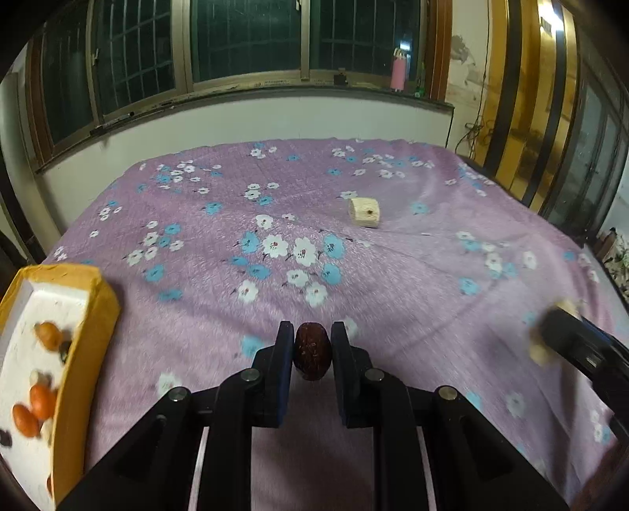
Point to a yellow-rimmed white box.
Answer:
(88, 315)

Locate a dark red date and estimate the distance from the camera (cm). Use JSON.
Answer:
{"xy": [312, 356], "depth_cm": 10.6}

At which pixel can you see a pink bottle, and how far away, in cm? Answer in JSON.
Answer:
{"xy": [399, 71], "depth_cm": 79.2}

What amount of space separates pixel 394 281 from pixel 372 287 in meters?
0.019

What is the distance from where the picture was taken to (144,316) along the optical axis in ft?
0.561

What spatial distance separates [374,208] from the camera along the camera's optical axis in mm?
238

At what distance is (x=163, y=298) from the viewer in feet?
0.609

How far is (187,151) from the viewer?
1.457ft

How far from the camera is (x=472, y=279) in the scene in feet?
0.654

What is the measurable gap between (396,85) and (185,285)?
46.81 inches

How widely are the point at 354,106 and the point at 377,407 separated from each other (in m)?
1.174

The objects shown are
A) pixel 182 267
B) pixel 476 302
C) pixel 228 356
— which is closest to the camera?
pixel 228 356

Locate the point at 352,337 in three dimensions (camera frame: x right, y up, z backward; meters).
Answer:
(0.028, -0.051, -0.164)

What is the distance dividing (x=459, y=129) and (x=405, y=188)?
1128mm

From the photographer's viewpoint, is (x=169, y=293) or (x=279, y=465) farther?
(x=169, y=293)

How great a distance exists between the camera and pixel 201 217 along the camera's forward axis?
250mm

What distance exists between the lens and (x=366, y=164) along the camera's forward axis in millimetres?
374

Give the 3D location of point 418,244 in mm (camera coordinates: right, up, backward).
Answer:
(110, 22, -232)

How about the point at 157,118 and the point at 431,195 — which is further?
the point at 157,118

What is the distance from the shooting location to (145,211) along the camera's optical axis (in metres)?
0.289

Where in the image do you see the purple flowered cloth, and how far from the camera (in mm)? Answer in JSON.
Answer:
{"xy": [393, 275], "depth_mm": 197}
